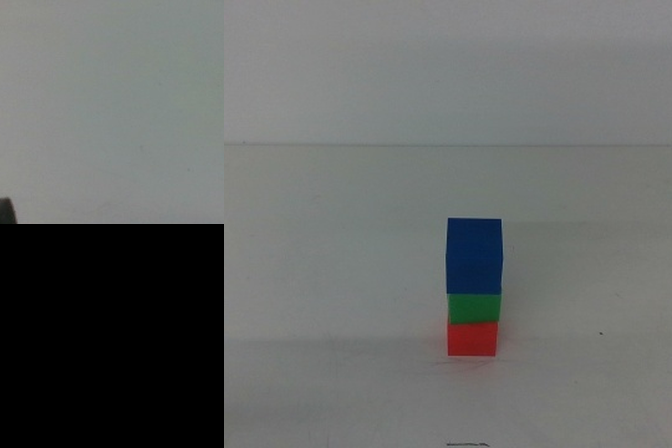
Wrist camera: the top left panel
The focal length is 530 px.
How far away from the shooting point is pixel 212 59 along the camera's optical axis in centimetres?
49.0

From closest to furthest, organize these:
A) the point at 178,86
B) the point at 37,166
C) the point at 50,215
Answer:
the point at 50,215
the point at 37,166
the point at 178,86

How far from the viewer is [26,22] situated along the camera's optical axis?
50.7cm

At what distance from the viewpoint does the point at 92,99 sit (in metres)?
0.418

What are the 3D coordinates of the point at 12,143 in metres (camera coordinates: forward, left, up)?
(0.369, 0.066, -0.021)

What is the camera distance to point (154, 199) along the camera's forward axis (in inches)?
13.29

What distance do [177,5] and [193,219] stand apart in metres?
0.314

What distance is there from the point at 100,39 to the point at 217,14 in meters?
0.152

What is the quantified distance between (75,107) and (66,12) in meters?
0.159

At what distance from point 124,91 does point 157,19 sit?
143 mm

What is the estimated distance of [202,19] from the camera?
0.558 m

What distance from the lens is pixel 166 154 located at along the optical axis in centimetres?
37.5

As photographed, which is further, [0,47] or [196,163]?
[0,47]

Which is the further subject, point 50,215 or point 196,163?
point 196,163

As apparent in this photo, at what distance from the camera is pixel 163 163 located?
1.202ft

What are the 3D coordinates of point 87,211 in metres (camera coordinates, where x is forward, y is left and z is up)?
(0.325, 0.014, -0.059)

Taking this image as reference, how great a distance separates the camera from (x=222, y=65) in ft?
1.588

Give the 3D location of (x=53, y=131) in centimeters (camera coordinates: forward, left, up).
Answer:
(38.3, 4.1, -1.4)

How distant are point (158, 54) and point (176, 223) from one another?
0.667ft

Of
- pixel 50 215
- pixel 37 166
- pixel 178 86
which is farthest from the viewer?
pixel 178 86

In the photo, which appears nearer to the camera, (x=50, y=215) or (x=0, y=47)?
(x=50, y=215)

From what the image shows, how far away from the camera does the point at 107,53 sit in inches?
18.85

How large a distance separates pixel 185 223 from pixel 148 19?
0.895 feet
